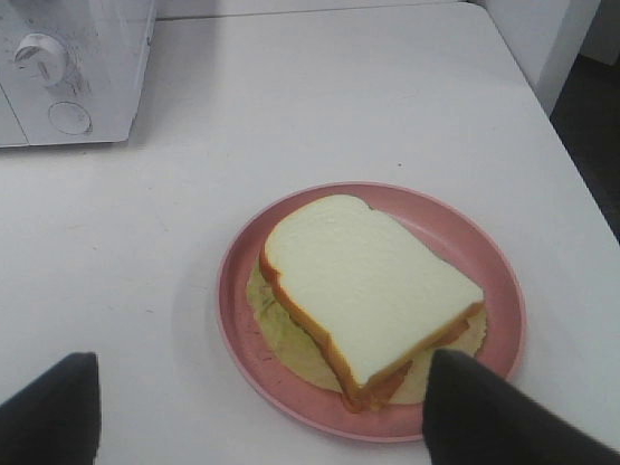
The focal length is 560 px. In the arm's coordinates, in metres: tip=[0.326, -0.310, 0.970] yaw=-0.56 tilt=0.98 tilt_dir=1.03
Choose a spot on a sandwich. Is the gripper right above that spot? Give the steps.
Sandwich: pixel (370, 293)
Going straight down, the gripper lands: below the picture
Offset right in the picture ≈ 0.069 m
Offset up in the picture ≈ 0.139 m
Picture right, in the arm's axes = (cos(yaw), sin(yaw)) = (cos(-0.56), sin(-0.56)) = (0.847, -0.531)
Picture up, in the arm's axes = (-sin(yaw), cos(yaw)) = (0.531, 0.847)
Move = offset right × picture right + offset up × picture up = 0.069 × (0.847, -0.531) + 0.139 × (0.531, 0.847) = (0.132, 0.081) m
Goal = tip + move = (0.326, -0.310) + (0.132, 0.081) = (0.458, -0.229) m
Length of the move = √(0.132² + 0.081²) = 0.155 m
Lined up (within 0.02 m)? 0.155 ≥ 0.02, so no
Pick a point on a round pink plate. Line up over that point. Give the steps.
Round pink plate: pixel (487, 258)
Going straight down, the gripper lands: below the picture
Offset right in the picture ≈ 0.164 m
Offset up in the picture ≈ 0.182 m
Picture right, in the arm's axes = (cos(yaw), sin(yaw)) = (cos(-0.56), sin(-0.56)) = (0.847, -0.531)
Picture up, in the arm's axes = (-sin(yaw), cos(yaw)) = (0.531, 0.847)
Move = offset right × picture right + offset up × picture up = 0.164 × (0.847, -0.531) + 0.182 × (0.531, 0.847) = (0.236, 0.067) m
Goal = tip + move = (0.326, -0.310) + (0.236, 0.067) = (0.562, -0.243) m
Length of the move = √(0.236² + 0.067²) = 0.245 m
Already lined up (within 0.02 m)? 0.245 ≥ 0.02, so no
